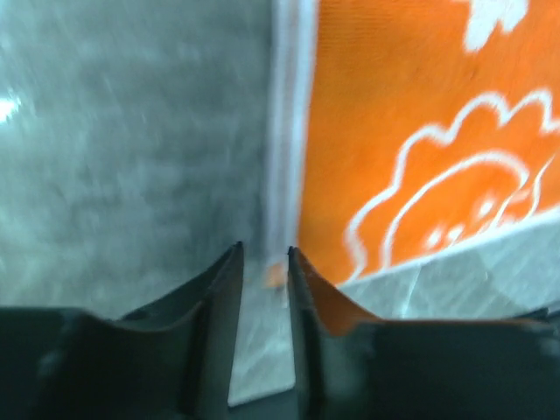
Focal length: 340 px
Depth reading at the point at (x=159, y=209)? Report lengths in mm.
132 mm
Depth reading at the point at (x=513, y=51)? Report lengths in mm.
158 mm
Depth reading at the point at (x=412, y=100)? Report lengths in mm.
148 mm
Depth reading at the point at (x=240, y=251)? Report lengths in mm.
138 mm
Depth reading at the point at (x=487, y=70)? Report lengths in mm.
157 mm
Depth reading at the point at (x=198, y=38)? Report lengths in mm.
108 mm
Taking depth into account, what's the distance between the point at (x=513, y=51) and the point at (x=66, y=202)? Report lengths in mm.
200 mm
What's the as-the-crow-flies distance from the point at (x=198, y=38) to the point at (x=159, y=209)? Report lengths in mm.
63 mm
